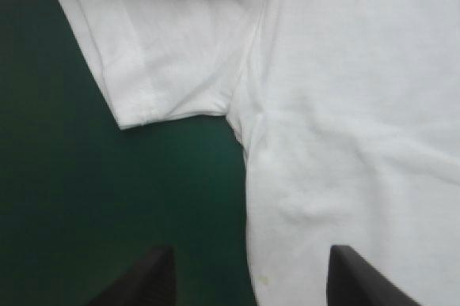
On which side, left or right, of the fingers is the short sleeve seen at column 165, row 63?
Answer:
left
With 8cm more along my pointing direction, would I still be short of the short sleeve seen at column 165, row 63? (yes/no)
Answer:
yes
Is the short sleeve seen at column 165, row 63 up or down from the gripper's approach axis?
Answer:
up
